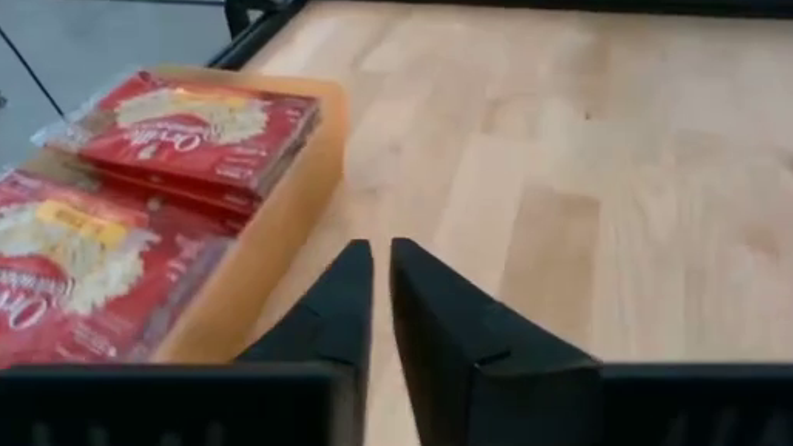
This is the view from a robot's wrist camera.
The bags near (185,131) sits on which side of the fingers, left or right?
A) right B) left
B) left
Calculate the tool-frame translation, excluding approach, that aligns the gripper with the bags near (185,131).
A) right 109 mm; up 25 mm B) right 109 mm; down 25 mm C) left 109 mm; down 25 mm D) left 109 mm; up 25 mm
C) left 109 mm; down 25 mm
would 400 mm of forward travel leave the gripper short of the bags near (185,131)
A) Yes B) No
B) No
